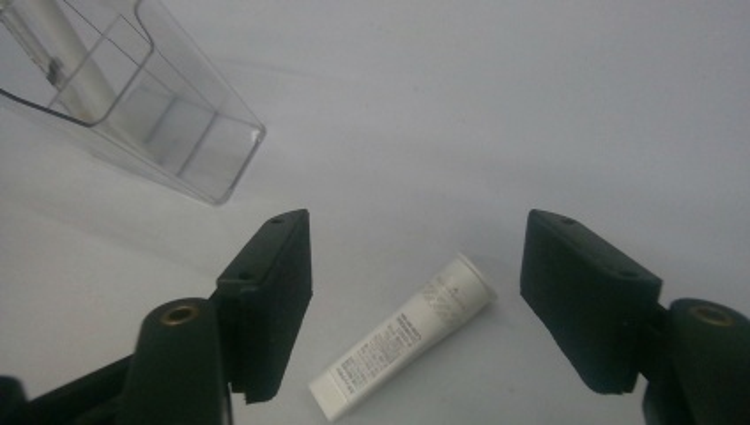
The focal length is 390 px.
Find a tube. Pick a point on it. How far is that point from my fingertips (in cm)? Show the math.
Where the fingertips would meet: at (405, 242), depth ≈ 11.2 cm
Tube: at (407, 344), depth ≈ 16.1 cm
Forward = object depth - fingertip depth = 16.1 - 11.2 = 4.9 cm
Right of the fingertips ≈ 0.5 cm
Down from the fingertips ≈ 4.7 cm
Total distance = √(forward² + right² + down²) = √(4.9² + 0.5² + 4.7²) = 6.8 cm
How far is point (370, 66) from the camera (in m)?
0.246
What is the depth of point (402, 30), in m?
0.251
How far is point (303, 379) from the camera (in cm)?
18.6
